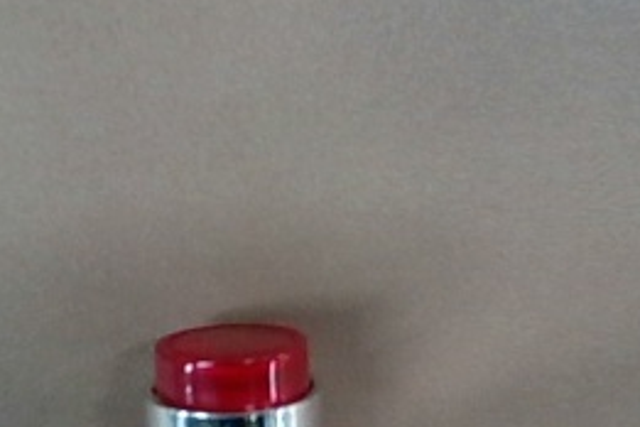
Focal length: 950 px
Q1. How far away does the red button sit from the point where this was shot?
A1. 0.136 m.

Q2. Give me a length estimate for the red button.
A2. 0.022 m.

